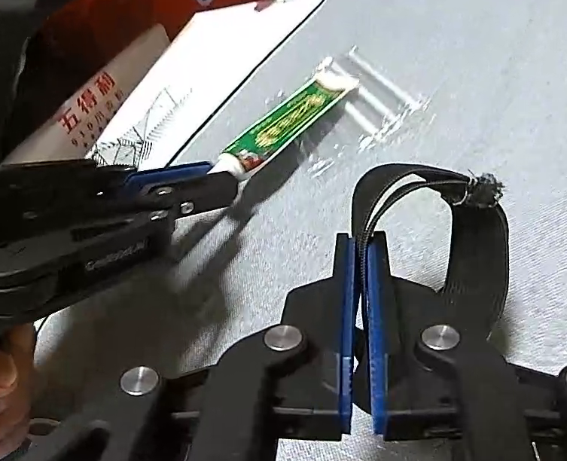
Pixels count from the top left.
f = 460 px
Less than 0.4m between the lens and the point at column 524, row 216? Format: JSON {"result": true}
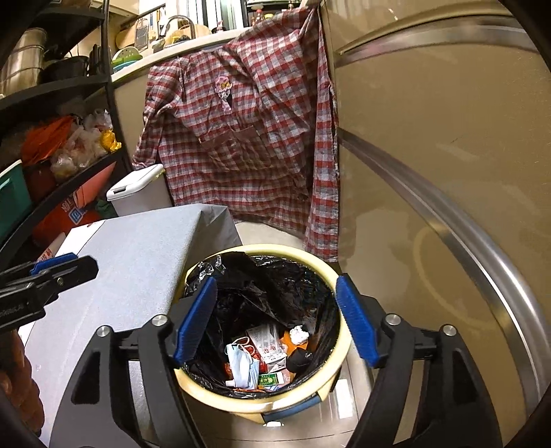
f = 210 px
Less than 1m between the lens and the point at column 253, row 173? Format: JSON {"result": true}
